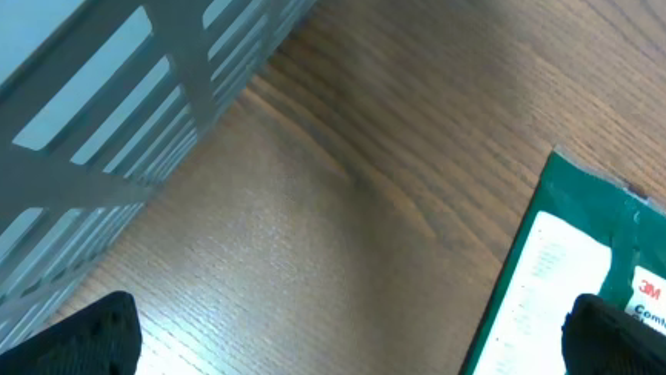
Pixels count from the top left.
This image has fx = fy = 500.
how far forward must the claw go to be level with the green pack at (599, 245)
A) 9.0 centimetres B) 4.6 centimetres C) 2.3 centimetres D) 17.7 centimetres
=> D
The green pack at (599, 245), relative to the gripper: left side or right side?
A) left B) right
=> B
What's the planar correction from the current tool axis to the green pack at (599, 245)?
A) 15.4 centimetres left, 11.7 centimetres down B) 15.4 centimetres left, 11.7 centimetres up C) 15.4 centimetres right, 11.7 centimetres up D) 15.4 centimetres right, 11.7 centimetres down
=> D
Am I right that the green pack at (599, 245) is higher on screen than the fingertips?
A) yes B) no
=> A
